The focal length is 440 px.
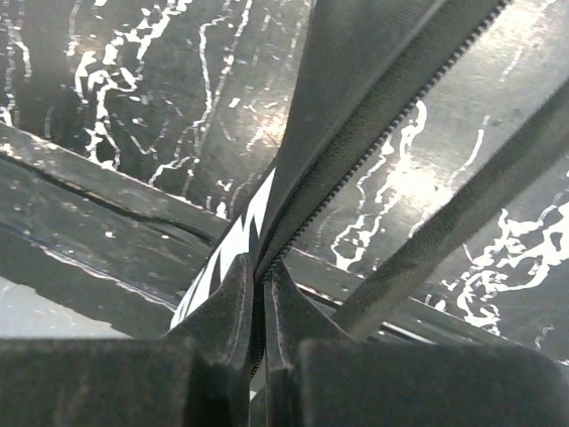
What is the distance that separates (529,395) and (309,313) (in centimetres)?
6.3

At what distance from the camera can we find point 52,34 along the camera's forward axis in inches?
12.33

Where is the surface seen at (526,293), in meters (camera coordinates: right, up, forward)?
(0.183, -0.061, 0.336)

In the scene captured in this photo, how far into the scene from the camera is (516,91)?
0.285 metres

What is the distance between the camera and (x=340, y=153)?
110mm

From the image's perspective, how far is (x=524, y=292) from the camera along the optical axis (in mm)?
337

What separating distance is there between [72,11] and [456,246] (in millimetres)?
331

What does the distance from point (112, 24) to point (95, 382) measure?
33.0 centimetres

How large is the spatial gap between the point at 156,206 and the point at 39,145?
0.112 m

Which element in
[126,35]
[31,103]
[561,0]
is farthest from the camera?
[31,103]

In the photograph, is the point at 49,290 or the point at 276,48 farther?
the point at 49,290

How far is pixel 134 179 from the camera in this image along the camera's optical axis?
35.0 cm

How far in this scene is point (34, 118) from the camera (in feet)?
1.119

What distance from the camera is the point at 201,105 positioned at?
31.8 cm

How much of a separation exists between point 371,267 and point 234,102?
0.541 feet

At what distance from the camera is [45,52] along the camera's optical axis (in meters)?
0.319

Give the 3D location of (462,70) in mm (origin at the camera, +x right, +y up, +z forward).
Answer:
(116, 93, 286)

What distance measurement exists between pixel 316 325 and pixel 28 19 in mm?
343

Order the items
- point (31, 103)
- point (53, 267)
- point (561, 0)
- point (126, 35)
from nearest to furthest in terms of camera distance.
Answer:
1. point (561, 0)
2. point (126, 35)
3. point (31, 103)
4. point (53, 267)

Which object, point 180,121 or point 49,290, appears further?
point 49,290

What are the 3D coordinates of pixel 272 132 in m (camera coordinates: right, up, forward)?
(-0.009, 0.059, 0.318)

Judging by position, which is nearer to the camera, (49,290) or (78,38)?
(78,38)

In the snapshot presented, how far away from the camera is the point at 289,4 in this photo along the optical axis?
284 millimetres
